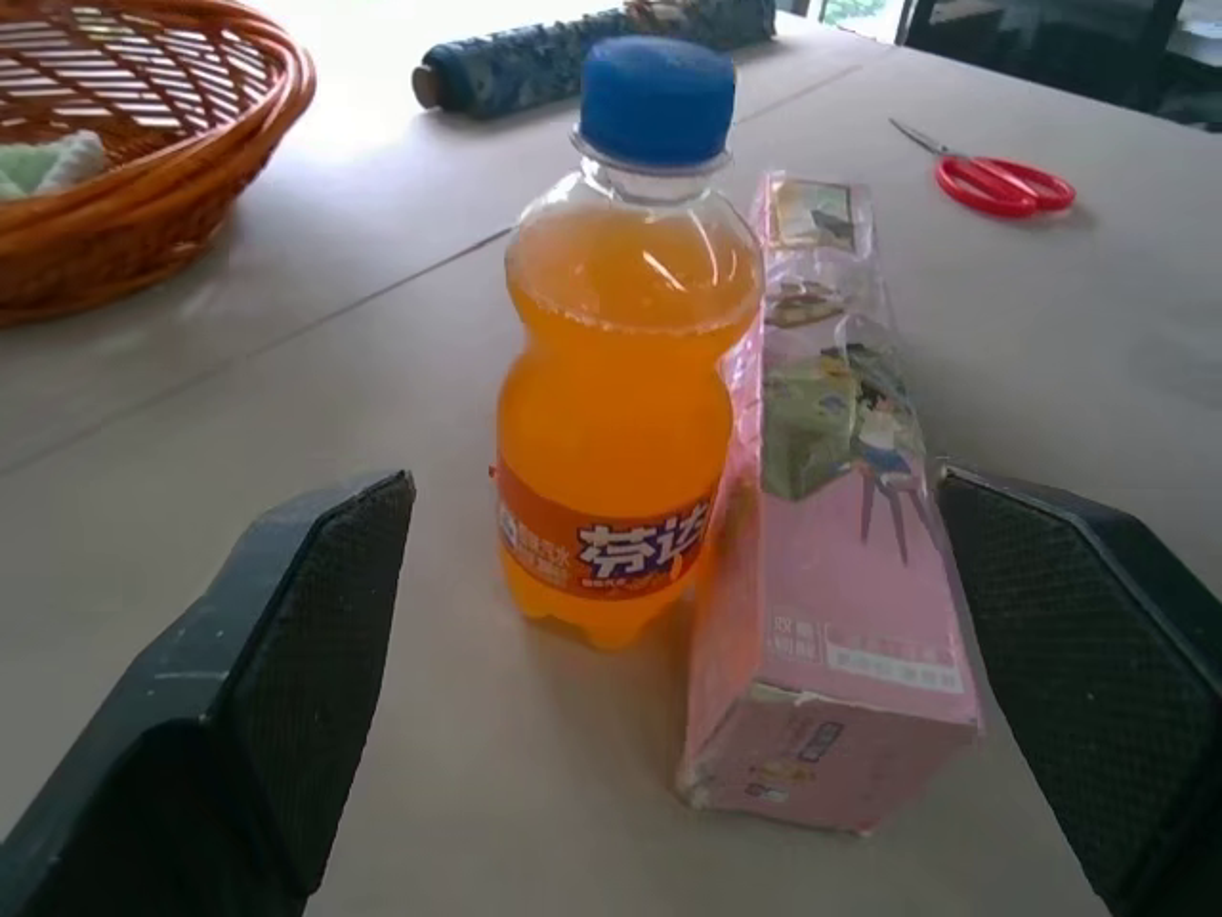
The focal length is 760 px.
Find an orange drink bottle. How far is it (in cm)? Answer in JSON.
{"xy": [634, 268], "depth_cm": 14.2}
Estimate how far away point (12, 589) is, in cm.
21.3
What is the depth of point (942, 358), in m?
0.333
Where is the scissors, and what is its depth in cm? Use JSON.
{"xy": [1007, 190], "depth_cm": 44.5}
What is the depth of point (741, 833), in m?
0.181
